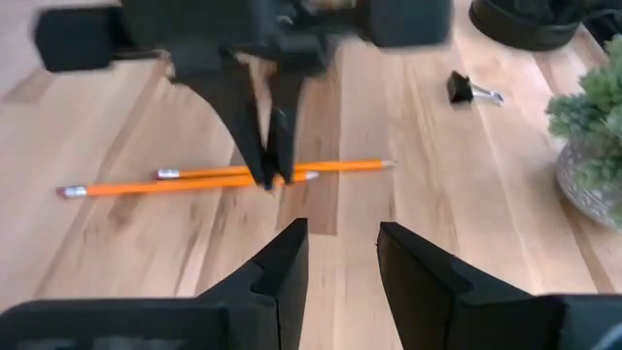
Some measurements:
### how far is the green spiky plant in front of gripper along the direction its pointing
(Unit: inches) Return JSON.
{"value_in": 4.4}

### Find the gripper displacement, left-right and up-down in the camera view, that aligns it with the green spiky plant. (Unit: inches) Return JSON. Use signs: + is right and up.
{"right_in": 6.5, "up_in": 0.9}

